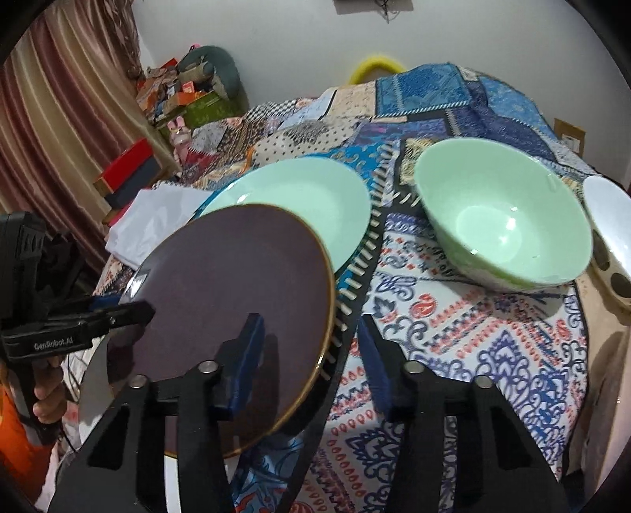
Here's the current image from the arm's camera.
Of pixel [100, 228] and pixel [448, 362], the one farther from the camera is pixel [100, 228].
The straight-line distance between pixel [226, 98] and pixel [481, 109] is 147.4 centimetres.
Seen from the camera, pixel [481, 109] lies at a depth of 33.2 centimetres.
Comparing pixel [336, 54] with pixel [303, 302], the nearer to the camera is pixel [303, 302].
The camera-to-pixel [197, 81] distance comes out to 113.9 centimetres.
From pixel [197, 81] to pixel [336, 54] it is 89.5 centimetres.
